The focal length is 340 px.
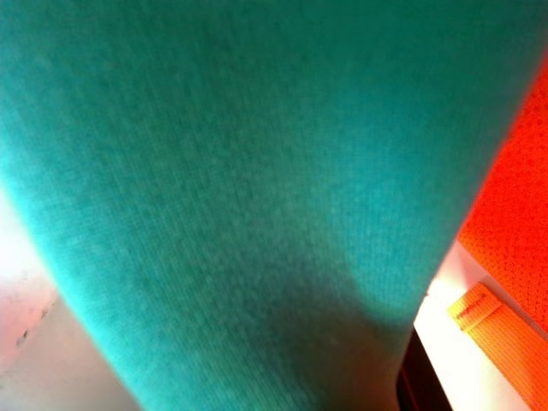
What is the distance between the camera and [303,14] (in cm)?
5.0

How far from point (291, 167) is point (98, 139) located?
2.8 cm

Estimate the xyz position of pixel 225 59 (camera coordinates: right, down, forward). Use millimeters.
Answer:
(-6, -21, 49)

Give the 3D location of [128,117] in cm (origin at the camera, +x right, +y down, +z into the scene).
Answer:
(-2.0, -1.2, 4.7)

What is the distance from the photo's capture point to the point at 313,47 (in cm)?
5.2

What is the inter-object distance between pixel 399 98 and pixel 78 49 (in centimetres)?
5.0

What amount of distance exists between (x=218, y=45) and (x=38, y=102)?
2.5cm

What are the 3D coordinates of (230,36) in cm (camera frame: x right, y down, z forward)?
(-0.6, -2.4, 4.8)

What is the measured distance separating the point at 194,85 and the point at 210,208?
1.8cm

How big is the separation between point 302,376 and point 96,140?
0.159 feet

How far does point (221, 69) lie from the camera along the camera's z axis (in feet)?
0.159

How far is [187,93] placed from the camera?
48mm

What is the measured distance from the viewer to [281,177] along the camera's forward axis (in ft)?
0.176

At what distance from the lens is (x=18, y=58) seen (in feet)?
0.140

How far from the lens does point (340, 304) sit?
0.059m

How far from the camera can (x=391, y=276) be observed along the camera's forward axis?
0.062m

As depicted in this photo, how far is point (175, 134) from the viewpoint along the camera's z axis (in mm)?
48

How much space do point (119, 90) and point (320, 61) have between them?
0.030m
